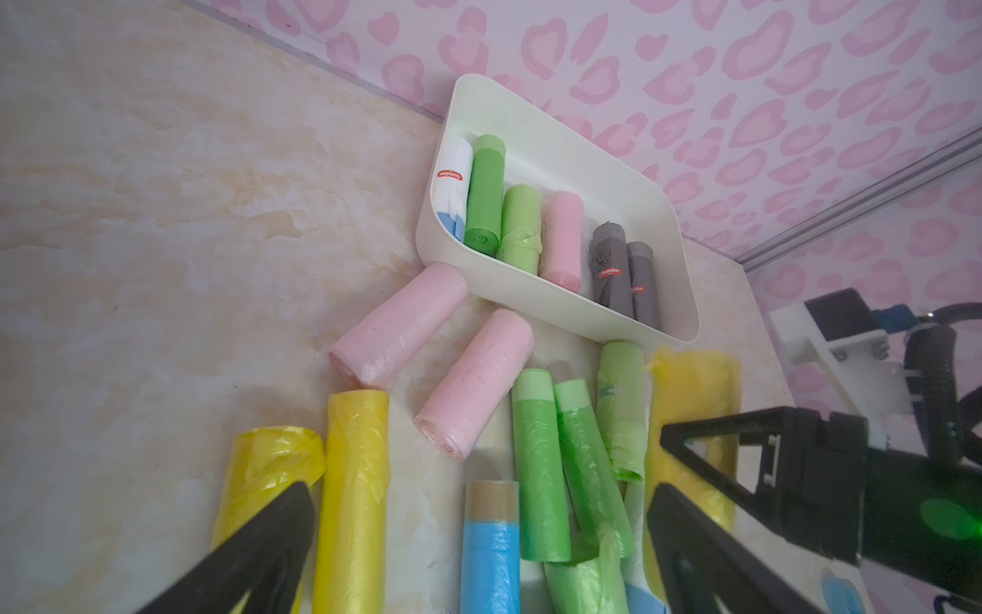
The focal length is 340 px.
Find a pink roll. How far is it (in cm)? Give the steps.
Location: (451, 420)
Endpoints: (453, 365), (503, 396)
Apparent span = √((503 - 453)² + (396 - 365)²) = 59 px
True span ≈ 4.9 cm
Distance = focal length · true span / apparent span = 340 · 4.9 / 59 = 28.2 cm
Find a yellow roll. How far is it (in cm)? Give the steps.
Location: (349, 580)
Endpoints: (323, 501), (385, 503)
Apparent span = √((385 - 323)² + (503 - 501)²) = 62 px
True span ≈ 3.9 cm
Distance = focal length · true span / apparent span = 340 · 3.9 / 62 = 21.4 cm
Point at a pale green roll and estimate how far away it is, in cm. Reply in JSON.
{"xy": [622, 374], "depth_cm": 37.8}
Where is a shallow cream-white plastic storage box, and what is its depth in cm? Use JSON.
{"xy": [554, 160], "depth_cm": 49.5}
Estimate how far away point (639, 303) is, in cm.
44.6
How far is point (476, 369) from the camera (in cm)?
29.3
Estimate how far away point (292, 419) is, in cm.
25.8
